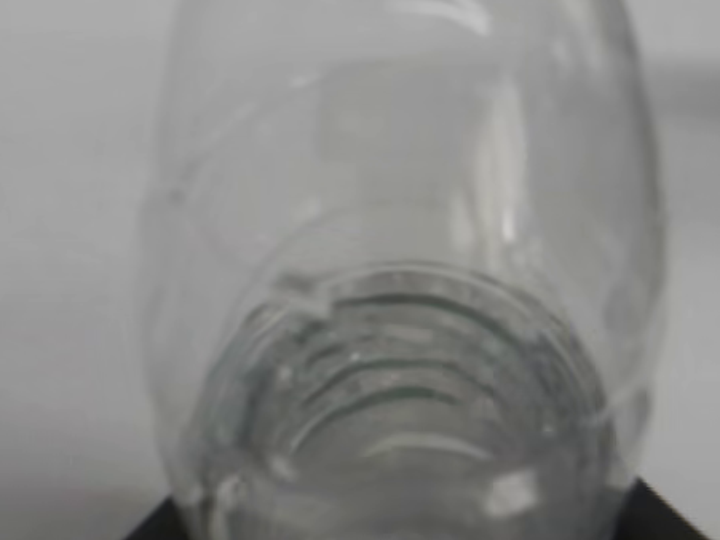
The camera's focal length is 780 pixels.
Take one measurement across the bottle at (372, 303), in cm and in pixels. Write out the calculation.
True size ≈ 15.4 cm
Opposite edges: (144, 303), (660, 303)
Size in the image = 660 - 144 = 516 px
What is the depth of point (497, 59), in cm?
35.7
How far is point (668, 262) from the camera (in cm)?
24.6
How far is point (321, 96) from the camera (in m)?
0.334
